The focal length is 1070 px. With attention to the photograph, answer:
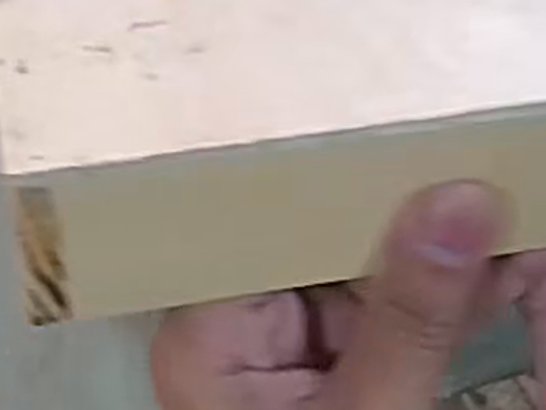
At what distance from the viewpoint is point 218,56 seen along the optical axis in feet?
0.731

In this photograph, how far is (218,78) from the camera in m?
0.215

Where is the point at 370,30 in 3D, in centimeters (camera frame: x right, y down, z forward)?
(2.1, -3.8, 23.4)

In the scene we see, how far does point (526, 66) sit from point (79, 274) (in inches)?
3.90

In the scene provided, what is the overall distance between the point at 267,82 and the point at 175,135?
2.8cm

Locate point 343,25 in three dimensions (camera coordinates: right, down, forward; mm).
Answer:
(15, -40, 237)

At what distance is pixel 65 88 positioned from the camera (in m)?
0.210

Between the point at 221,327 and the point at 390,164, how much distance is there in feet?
0.158

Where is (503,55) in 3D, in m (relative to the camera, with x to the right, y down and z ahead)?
(0.047, -0.031, 0.224)

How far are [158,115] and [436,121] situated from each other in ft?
0.172

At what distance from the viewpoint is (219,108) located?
0.203m

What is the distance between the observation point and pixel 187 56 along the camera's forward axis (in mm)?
222

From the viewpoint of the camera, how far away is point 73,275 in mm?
198

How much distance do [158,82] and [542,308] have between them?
0.372 feet

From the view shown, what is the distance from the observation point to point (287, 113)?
7.94 inches

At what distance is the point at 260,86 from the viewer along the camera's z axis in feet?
0.693

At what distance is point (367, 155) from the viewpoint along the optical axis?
8.02 inches
